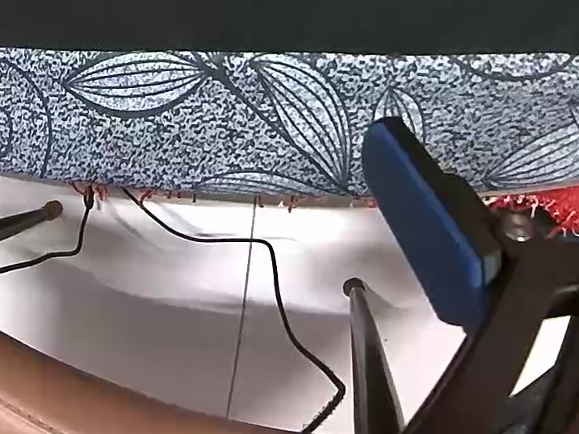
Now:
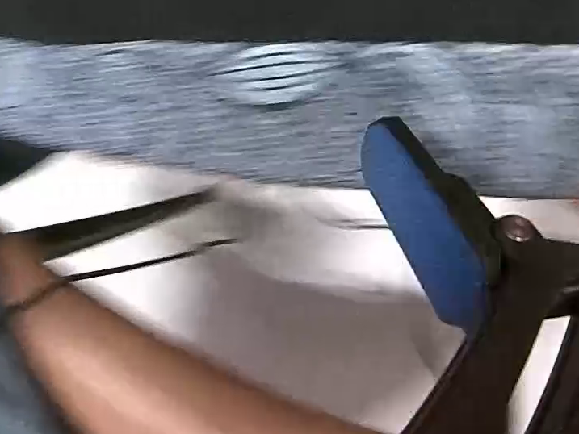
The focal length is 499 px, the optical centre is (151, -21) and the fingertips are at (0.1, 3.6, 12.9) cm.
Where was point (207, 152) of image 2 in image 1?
[80, 158]
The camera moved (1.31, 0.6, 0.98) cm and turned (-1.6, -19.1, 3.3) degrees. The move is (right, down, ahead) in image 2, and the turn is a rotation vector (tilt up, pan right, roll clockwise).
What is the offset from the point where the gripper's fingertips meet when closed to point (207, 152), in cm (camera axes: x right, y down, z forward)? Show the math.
In image 1: (80, 158)
Lens distortion: too large to triangulate
Depth ≈ 16.0 cm
Right of the camera ≈ 1.9 cm
Down from the camera ≈ 5.8 cm
From the fingertips = (right, down, depth) - fingertips = (1.9, 5.8, 16.0) - (0.1, 3.6, 12.9) = (1.8, 2.2, 3.1) cm
Would the fingertips close on that exact spot? no
